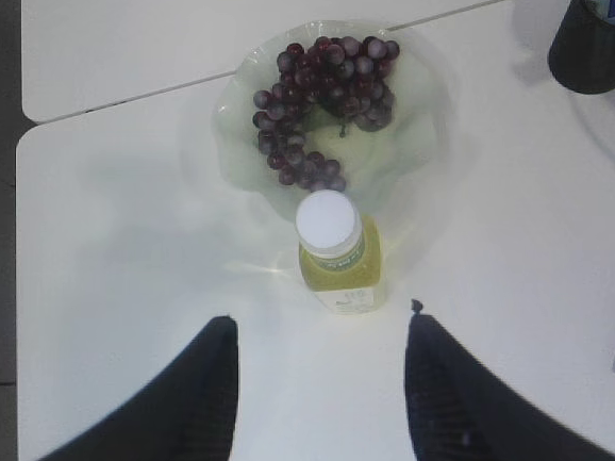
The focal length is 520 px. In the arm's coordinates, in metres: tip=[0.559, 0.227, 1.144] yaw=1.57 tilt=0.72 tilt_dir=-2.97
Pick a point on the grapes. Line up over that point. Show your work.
Grapes: at (321, 96)
Where the gripper would land: (378, 390)
Error right in the image ~ -0.044 m
Error up in the image ~ 0.273 m
Image right, in the arm's axes = (cos(yaw), sin(yaw)) = (cos(1.57), sin(1.57)) = (0.001, 1.000)
Image up, in the arm's axes = (-sin(yaw), cos(yaw)) = (-1.000, 0.001)
Move = error right * image right + error up * image up = -0.044 * (0.001, 1.000) + 0.273 * (-1.000, 0.001) = (-0.273, -0.044) m
New position = tip + move = (0.559, 0.227) + (-0.273, -0.044) = (0.286, 0.183) m
Length of the move = sqrt((-0.273)**2 + (-0.044)**2) = 0.277 m
Lined up already (within 0.02 m)? 0.277 >= 0.02, so no
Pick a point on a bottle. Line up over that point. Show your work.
Bottle: at (335, 258)
Where the gripper would land: (378, 390)
Error right in the image ~ -0.018 m
Error up in the image ~ 0.076 m
Image right, in the arm's axes = (cos(yaw), sin(yaw)) = (cos(1.57), sin(1.57)) = (0.001, 1.000)
Image up, in the arm's axes = (-sin(yaw), cos(yaw)) = (-1.000, 0.001)
Move = error right * image right + error up * image up = -0.018 * (0.001, 1.000) + 0.076 * (-1.000, 0.001) = (-0.076, -0.018) m
New position = tip + move = (0.559, 0.227) + (-0.076, -0.018) = (0.483, 0.209) m
Length of the move = sqrt((-0.076)**2 + (-0.018)**2) = 0.078 m
Lined up already (within 0.02 m)? 0.078 >= 0.02, so no
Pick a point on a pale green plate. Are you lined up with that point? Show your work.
Pale green plate: at (236, 138)
Where the gripper would land: (378, 390)
Error right in the image ~ -0.136 m
Error up in the image ~ 0.244 m
Image right, in the arm's axes = (cos(yaw), sin(yaw)) = (cos(1.57), sin(1.57)) = (0.001, 1.000)
Image up, in the arm's axes = (-sin(yaw), cos(yaw)) = (-1.000, 0.001)
Move = error right * image right + error up * image up = -0.136 * (0.001, 1.000) + 0.244 * (-1.000, 0.001) = (-0.244, -0.136) m
New position = tip + move = (0.559, 0.227) + (-0.244, -0.136) = (0.315, 0.091) m
Length of the move = sqrt((-0.244)**2 + (-0.136)**2) = 0.279 m
Lined up (within 0.02 m)? 0.279 >= 0.02, so no
